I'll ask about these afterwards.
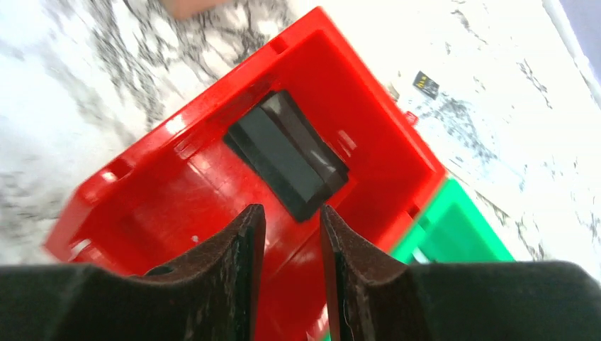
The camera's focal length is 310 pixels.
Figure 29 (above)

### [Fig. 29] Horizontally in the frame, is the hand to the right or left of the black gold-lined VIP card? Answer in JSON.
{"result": "left"}

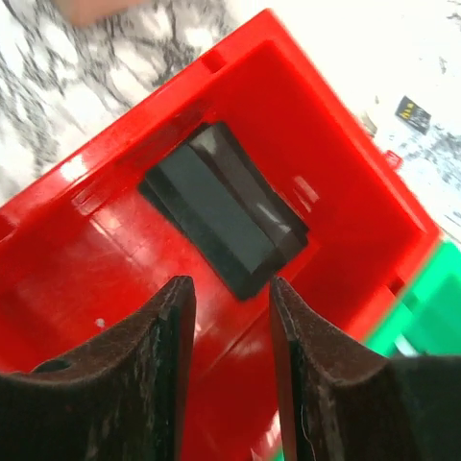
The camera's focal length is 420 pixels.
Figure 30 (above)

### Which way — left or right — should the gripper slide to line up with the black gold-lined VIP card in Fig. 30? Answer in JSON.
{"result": "right"}

